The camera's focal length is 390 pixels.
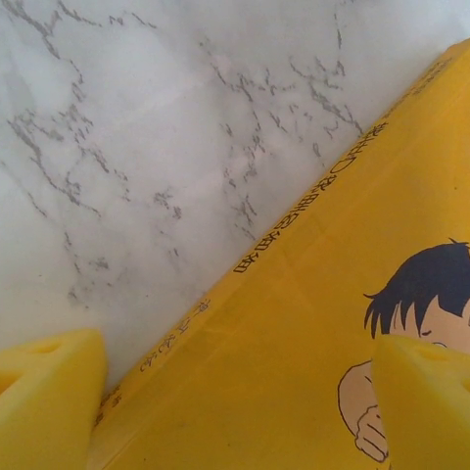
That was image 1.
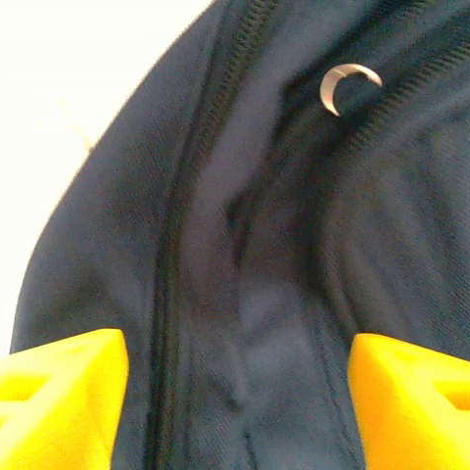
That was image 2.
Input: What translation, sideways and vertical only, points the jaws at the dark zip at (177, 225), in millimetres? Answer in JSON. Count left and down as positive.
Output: {"left_mm": 21, "down_mm": -19}
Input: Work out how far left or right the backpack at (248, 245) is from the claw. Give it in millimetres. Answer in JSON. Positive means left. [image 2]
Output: {"left_mm": -2}
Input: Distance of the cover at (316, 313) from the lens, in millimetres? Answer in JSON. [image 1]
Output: {"estimate_mm": 90}
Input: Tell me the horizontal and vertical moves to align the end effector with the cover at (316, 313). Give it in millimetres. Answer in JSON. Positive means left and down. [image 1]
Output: {"left_mm": -17, "down_mm": -16}
